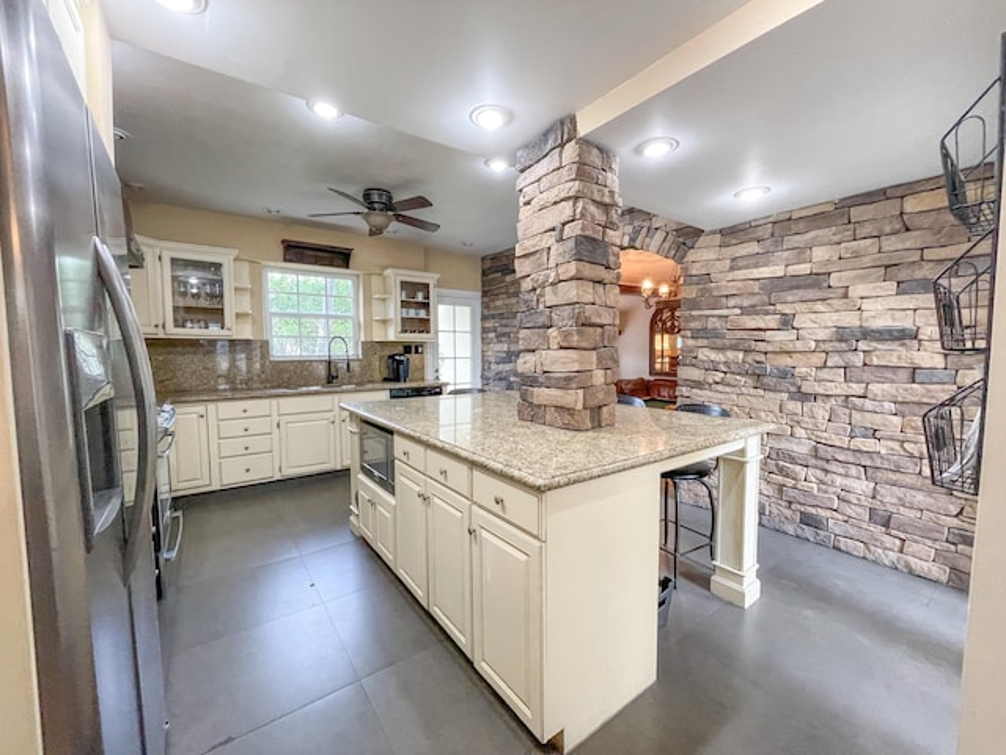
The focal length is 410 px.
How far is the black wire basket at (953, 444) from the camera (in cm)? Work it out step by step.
Opposite edges: (975, 380), (968, 495)
Actual span ≈ 28.0 cm
Apparent span = sqrt((975 - 968)^2 + (495 - 380)^2) = 115 px
Depth = focal length * actual span / apparent span = 410 * 28.0 / 115 = 99.8 cm
